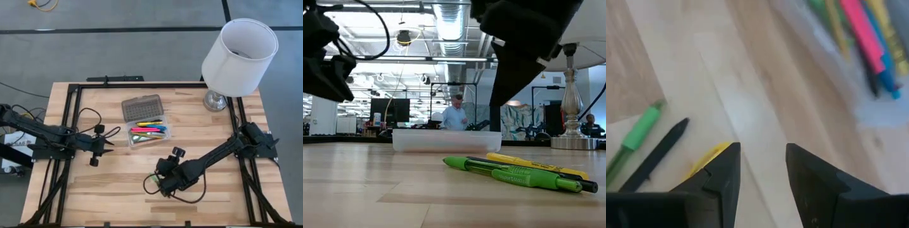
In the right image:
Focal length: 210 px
Does the black pen at pixel x=656, y=154 appear on the left or right relative to the tool tip?
a. left
b. right
a
The green pen at pixel x=631, y=149, relative to the gripper: left side or right side?
a. left
b. right
a
Looking down the gripper's axis, how far ahead of the tips is the green pen at pixel x=631, y=149?
a. 0.7 in
b. 1.4 in
c. 2.6 in
d. 0.4 in
b
